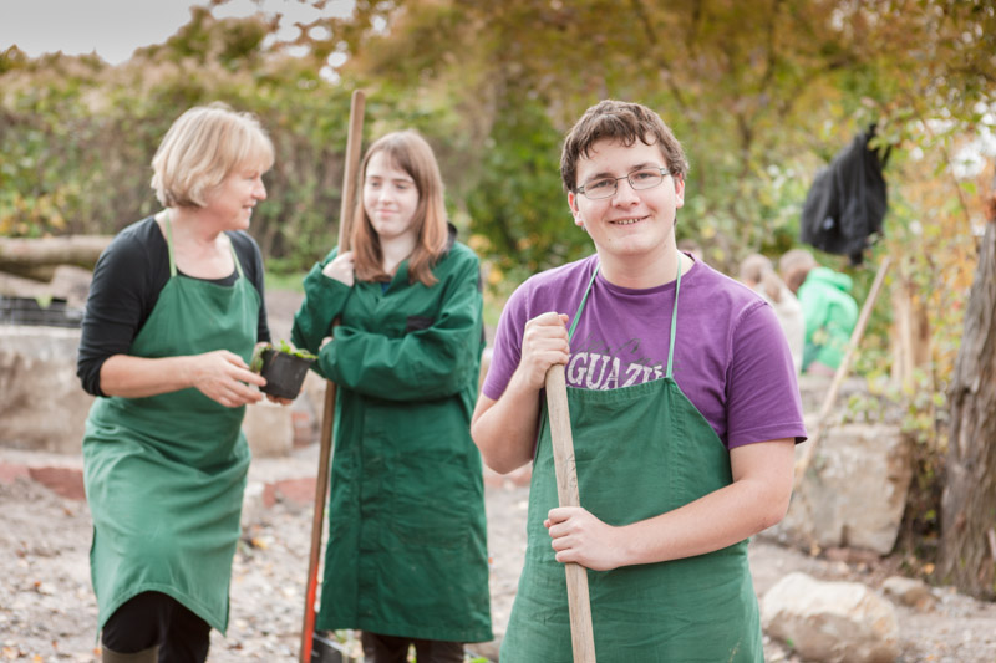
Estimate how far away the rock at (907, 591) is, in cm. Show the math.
Edges: (880, 586), (935, 601)
Physical size ≈ 28.6 cm
Size in the image = √((935 − 880)² + (601 − 586)²) = 57 px
Focal length ≈ 960 px
Distance from the camera = focal length × physical size ÷ size in the image = 960 × 28.6 ÷ 57 = 481.7 cm
